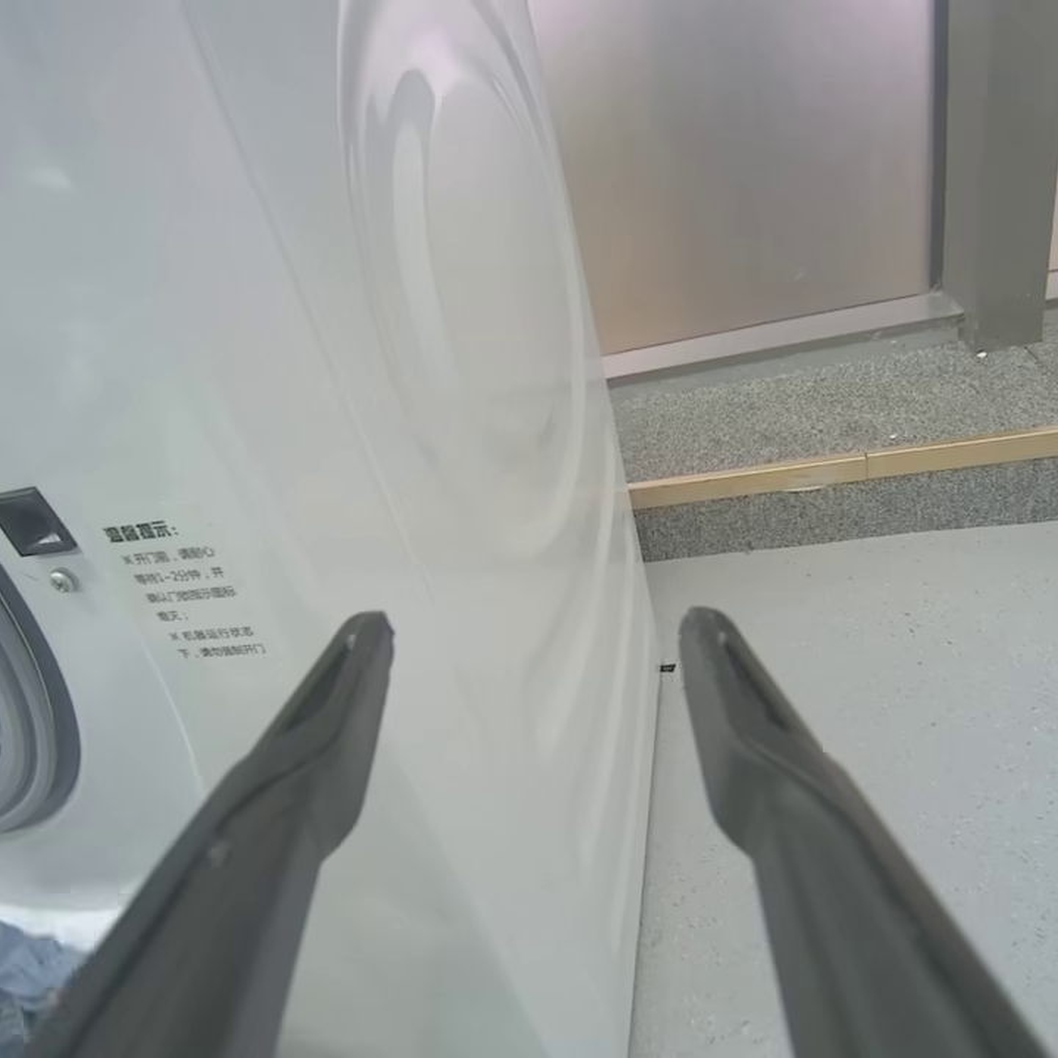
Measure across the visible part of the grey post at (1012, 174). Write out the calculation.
Actual size ~ 12.7 cm
Edges: (945, 173), (1055, 175)
Size in the image = sqrt((1055 - 945)**2 + (175 - 173)**2) = 110 px
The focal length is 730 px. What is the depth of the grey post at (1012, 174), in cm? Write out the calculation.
Depth = focal length * actual size / size in the image = 730 * 12.7 / 110 = 84.3 cm
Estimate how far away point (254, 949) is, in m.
0.064
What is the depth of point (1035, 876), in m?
0.508
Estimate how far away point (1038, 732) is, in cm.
60.2
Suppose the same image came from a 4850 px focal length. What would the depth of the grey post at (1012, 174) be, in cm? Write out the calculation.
Depth = focal length * actual size / size in the image = 4850 * 12.7 / 110 = 560.0 cm
